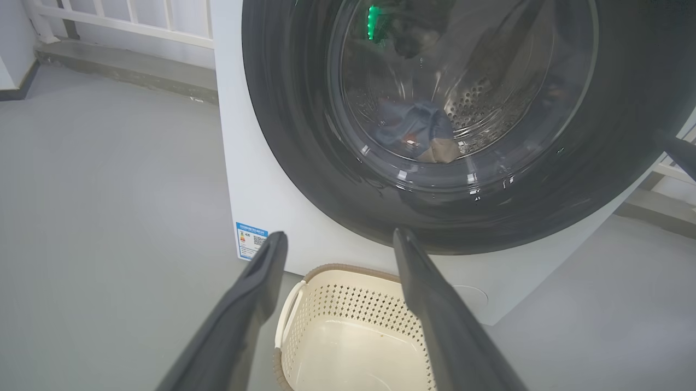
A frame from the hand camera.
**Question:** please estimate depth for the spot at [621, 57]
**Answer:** Roughly 22.6 cm from the viewpoint.

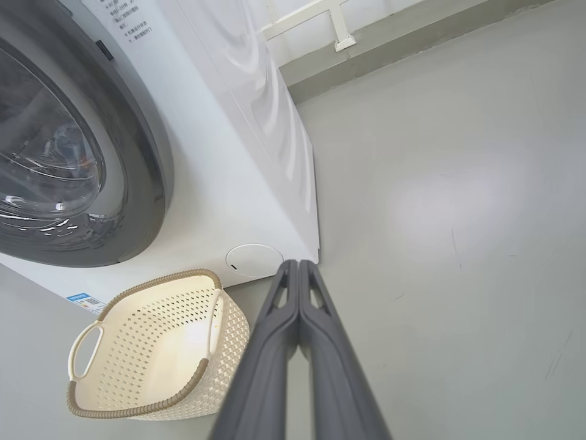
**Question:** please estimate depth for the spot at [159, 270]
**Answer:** Roughly 54.5 cm from the viewpoint.

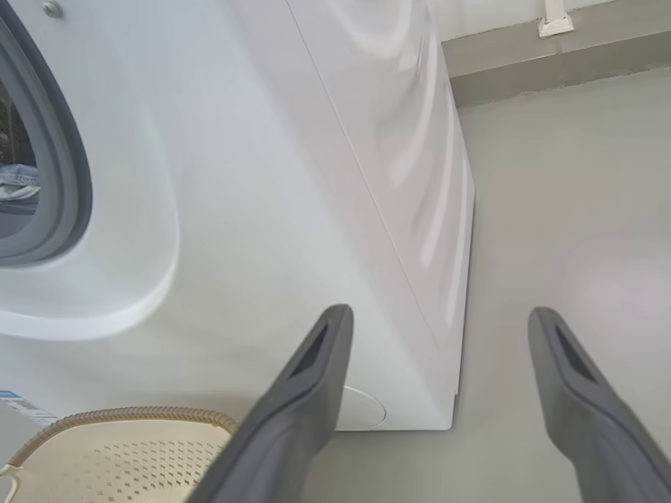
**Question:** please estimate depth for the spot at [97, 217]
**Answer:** Roughly 32.9 cm from the viewpoint.

